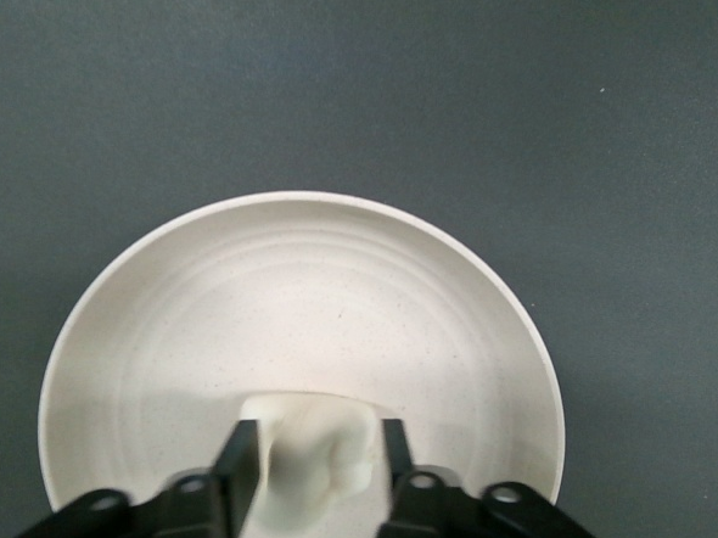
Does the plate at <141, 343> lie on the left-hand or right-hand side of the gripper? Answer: left
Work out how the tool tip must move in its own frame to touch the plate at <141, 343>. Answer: left 7.3 cm, up 3.8 cm, forward 2.6 cm
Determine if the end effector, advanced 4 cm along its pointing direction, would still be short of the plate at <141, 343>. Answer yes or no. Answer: no
